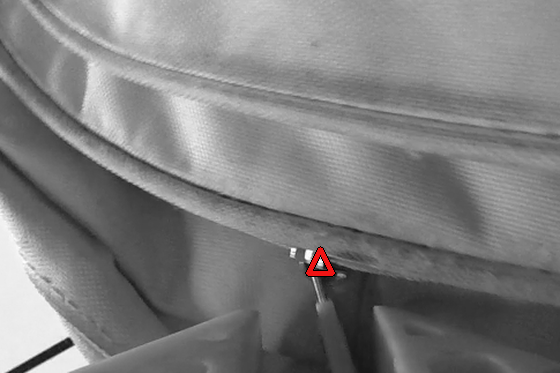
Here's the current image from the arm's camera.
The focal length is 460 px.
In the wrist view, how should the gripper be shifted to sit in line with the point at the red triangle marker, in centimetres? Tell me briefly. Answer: Shift it 0.1 centimeters to the right and 1.4 centimeters up.
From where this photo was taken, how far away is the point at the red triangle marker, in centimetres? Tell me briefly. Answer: 9.2 centimeters.
